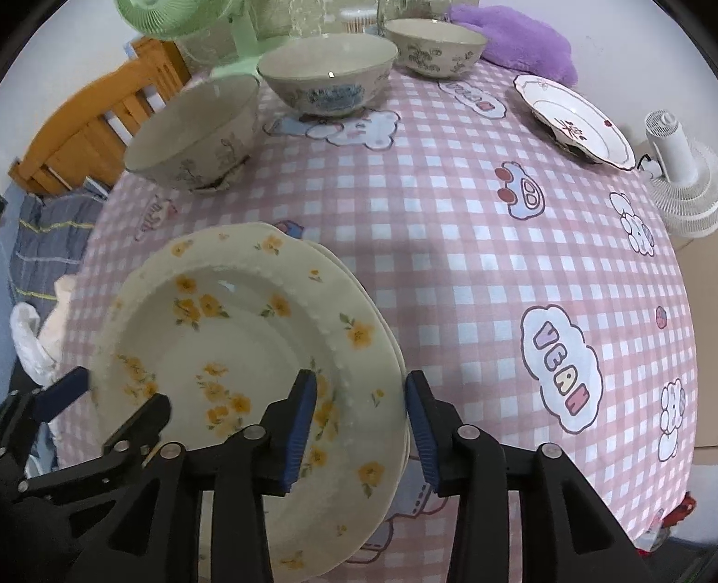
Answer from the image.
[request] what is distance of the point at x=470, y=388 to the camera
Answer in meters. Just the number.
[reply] 0.151
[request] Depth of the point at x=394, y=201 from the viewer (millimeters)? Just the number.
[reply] 200
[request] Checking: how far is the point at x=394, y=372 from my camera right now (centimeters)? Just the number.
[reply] 11.7
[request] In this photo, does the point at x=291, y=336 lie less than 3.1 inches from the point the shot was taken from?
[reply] nope
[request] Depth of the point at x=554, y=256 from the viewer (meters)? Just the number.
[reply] 0.178
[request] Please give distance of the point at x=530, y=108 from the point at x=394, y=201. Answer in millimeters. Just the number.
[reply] 197
